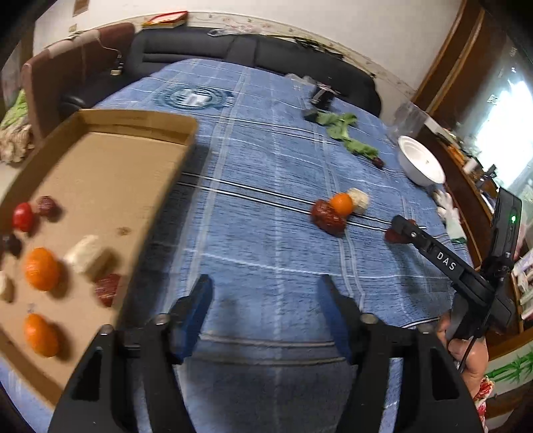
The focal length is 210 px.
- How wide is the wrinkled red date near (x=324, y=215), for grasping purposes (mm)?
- roughly 24 mm
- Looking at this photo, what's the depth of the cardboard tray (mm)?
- roughly 176 mm
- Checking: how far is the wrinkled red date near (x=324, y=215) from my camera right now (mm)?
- roughly 202 mm
